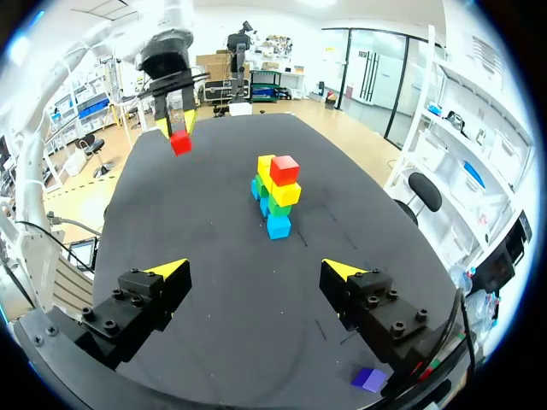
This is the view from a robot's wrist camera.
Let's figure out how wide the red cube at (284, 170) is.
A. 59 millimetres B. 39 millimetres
B. 39 millimetres
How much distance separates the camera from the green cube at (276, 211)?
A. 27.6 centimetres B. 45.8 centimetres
A. 27.6 centimetres
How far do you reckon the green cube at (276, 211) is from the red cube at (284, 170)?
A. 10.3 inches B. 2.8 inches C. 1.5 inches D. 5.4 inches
B. 2.8 inches
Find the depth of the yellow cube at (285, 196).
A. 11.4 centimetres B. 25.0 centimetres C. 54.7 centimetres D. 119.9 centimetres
B. 25.0 centimetres
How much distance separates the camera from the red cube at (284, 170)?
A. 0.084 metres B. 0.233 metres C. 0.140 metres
B. 0.233 metres
